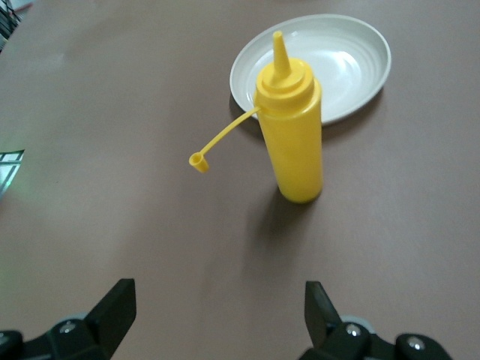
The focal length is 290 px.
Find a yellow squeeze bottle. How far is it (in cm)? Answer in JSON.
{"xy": [287, 97], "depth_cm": 17.5}
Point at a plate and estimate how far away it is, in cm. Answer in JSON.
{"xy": [347, 54], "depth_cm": 38.1}
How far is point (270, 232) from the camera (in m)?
0.295
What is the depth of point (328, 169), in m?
0.314
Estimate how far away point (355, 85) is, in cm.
35.4
